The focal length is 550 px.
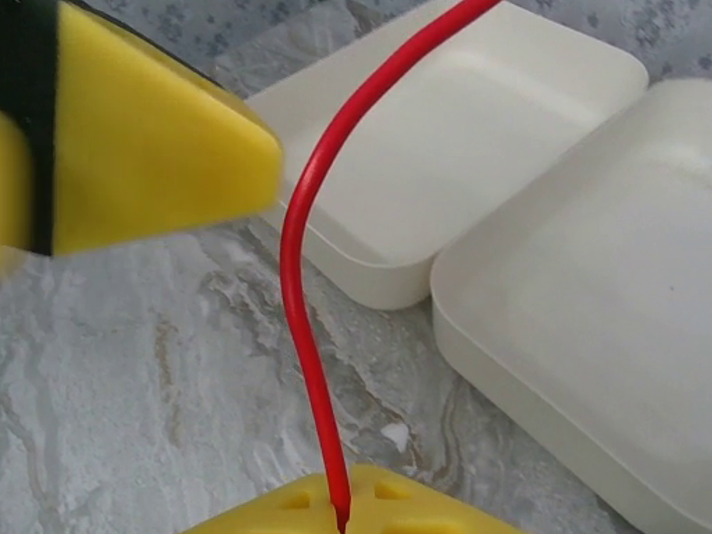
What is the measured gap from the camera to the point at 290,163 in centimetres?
57.5

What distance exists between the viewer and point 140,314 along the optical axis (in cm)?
47.0

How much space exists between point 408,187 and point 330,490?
48.5 cm

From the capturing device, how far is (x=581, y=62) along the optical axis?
566 mm

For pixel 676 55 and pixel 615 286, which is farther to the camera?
pixel 676 55

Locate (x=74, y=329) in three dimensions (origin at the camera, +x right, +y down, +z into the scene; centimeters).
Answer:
(-24.6, 5.5, 46.3)

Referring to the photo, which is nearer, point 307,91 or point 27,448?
point 27,448

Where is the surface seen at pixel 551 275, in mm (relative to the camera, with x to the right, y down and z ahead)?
(166, 8, 470)

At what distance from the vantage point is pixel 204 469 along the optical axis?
15.10 inches

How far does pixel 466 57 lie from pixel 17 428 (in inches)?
23.82

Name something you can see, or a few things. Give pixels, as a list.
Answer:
- red cable (291, 241)

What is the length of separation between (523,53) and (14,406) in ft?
1.995

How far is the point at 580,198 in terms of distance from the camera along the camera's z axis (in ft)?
1.687

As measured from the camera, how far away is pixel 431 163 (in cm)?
56.6

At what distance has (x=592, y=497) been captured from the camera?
362mm

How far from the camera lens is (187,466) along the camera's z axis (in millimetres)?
385

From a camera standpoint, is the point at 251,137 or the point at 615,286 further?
the point at 615,286

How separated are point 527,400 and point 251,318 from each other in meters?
0.234
